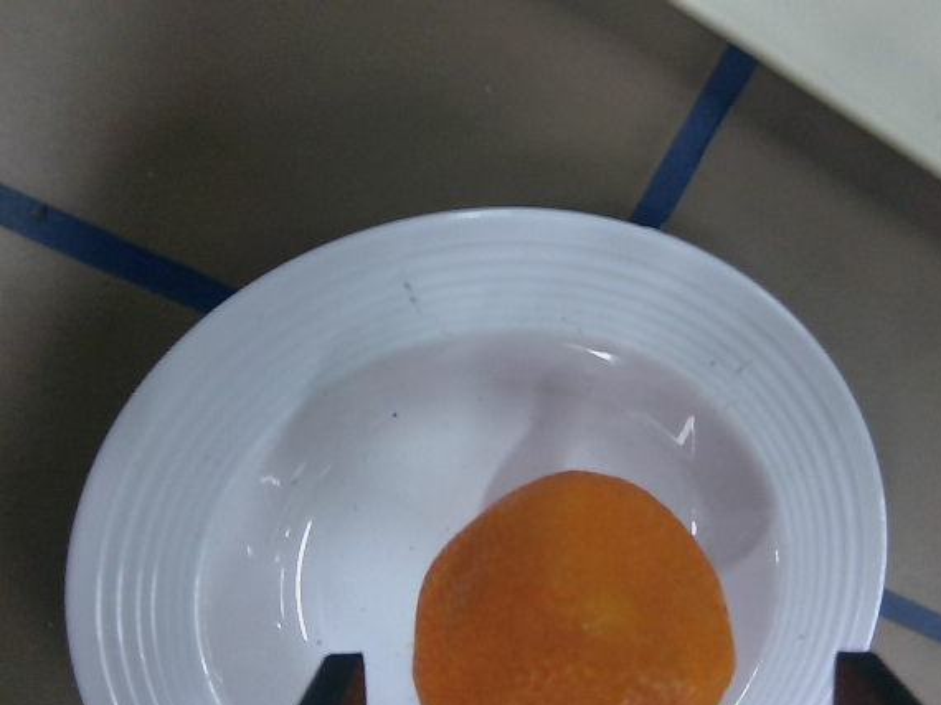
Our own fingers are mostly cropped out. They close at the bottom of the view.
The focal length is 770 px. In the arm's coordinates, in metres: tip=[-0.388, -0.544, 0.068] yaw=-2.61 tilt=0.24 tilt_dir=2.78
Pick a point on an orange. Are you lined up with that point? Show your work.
Orange: at (573, 643)
Where the gripper would land: (587, 661)
Error right in the picture: about -0.002 m
Error up in the picture: about 0.004 m
Picture right, in the arm's axes = (cos(yaw), sin(yaw)) = (cos(-2.61), sin(-2.61)) = (-0.862, -0.507)
Picture up, in the arm's axes = (-sin(yaw), cos(yaw)) = (0.507, -0.862)
Move = error right * picture right + error up * picture up = -0.002 * (-0.862, -0.507) + 0.004 * (0.507, -0.862) = (0.004, -0.002) m
Target = tip + move = (-0.388, -0.544) + (0.004, -0.002) = (-0.384, -0.546) m
Length of the move = sqrt(0.004^2 + (-0.002)^2) = 0.004 m
Lined up (within 0.02 m)? 0.004 < 0.02, so yes
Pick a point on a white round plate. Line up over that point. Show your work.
White round plate: at (435, 362)
Where the gripper would land: (587, 661)
Error right in the picture: about -0.028 m
Error up in the picture: about 0.055 m
Picture right, in the arm's axes = (cos(yaw), sin(yaw)) = (cos(-2.61), sin(-2.61)) = (-0.862, -0.507)
Picture up, in the arm's axes = (-sin(yaw), cos(yaw)) = (0.507, -0.862)
Move = error right * picture right + error up * picture up = -0.028 * (-0.862, -0.507) + 0.055 * (0.507, -0.862) = (0.052, -0.033) m
Target = tip + move = (-0.388, -0.544) + (0.052, -0.033) = (-0.336, -0.577) m
Length of the move = sqrt(0.052^2 + (-0.033)^2) = 0.062 m
Already lined up (within 0.02 m)? 0.062 >= 0.02, so no
